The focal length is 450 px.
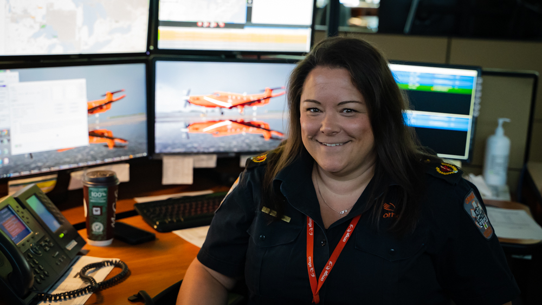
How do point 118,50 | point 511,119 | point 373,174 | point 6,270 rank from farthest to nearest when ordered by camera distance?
1. point 511,119
2. point 118,50
3. point 373,174
4. point 6,270

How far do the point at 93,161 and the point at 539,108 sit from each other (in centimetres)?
180

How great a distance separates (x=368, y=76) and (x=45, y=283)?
2.77ft

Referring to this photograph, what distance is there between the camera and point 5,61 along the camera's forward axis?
48.9 inches

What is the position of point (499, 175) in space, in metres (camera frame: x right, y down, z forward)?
(0.91, 0.09, 1.78)

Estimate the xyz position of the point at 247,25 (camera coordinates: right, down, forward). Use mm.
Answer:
(-86, -467, 1631)

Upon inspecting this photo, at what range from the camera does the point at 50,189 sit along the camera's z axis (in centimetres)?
142

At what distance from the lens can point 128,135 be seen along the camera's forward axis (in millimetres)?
1487

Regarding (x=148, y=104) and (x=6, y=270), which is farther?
(x=148, y=104)

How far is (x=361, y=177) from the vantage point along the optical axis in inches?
43.4

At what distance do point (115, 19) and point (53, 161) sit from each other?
18.9 inches

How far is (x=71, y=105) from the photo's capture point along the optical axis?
1.34 metres

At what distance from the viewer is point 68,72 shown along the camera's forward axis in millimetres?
1315

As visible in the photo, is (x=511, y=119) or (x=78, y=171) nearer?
(x=78, y=171)

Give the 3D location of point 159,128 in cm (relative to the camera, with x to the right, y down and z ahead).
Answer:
(-39, -8, 156)

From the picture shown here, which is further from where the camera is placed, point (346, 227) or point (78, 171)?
point (78, 171)

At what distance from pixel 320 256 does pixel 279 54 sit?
3.06 ft

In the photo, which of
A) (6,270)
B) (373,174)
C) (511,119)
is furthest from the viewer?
(511,119)

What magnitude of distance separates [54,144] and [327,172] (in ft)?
2.69

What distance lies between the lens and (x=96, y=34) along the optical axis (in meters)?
1.39

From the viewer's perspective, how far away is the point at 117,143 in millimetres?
1465

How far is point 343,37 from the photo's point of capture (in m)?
1.08

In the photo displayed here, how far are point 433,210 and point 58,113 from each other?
107 centimetres
